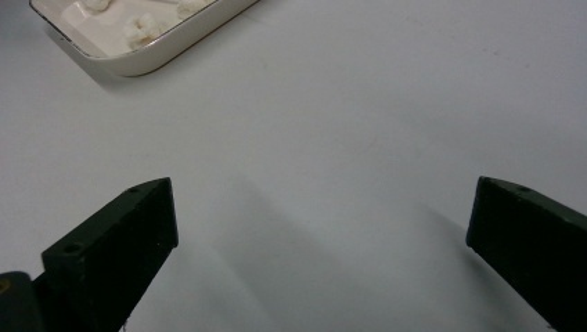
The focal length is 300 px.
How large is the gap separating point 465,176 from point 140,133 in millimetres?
149

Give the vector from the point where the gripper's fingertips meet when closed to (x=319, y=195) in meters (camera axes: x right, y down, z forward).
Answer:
(0.001, 0.005, 0.006)

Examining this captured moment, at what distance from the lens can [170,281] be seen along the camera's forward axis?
107mm

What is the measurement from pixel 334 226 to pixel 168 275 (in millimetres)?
63

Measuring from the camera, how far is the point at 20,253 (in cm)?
12.2

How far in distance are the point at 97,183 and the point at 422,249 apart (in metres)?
0.140

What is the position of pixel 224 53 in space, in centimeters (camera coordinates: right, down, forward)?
(-4.1, -6.7, 17.9)

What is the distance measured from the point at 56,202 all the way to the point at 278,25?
0.152 metres

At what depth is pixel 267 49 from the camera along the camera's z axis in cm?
17.5

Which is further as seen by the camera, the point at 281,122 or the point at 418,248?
the point at 281,122

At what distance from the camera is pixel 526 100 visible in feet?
0.433

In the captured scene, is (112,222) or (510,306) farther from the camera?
(510,306)

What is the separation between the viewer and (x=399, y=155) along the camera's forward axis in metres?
0.124

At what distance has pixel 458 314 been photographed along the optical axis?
0.294 feet

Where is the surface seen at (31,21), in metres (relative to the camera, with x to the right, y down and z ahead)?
(-0.209, -0.115, 0.239)

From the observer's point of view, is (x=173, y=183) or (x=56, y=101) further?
(x=56, y=101)

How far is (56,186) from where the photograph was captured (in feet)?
0.458

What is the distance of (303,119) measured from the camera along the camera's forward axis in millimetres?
141

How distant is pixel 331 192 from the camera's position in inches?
4.66

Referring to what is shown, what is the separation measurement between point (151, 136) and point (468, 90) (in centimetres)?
15.3

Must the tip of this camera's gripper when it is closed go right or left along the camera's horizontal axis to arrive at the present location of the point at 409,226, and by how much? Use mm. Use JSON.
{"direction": "right", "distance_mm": 33}

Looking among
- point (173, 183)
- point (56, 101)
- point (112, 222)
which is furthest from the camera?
point (56, 101)

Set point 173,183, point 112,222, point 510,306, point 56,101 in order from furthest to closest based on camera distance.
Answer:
1. point 56,101
2. point 173,183
3. point 510,306
4. point 112,222

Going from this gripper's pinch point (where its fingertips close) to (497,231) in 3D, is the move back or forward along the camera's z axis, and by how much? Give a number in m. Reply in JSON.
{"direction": "back", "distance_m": 0.037}

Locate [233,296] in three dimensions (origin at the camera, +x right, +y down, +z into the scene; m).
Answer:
(-0.020, 0.044, 0.101)

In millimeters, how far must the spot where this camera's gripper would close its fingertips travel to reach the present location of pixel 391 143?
40

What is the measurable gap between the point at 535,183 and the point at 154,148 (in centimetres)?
16.1
